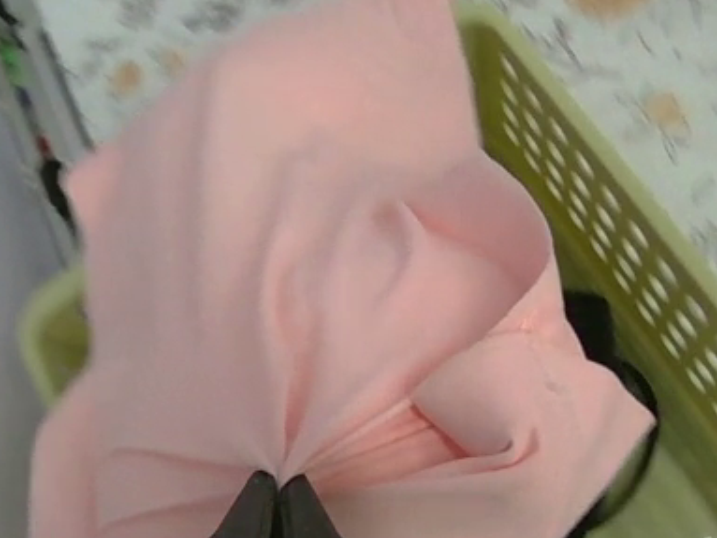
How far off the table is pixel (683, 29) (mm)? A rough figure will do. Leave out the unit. 0
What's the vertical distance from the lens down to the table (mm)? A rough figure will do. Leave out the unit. 333
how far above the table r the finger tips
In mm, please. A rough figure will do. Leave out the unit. 191
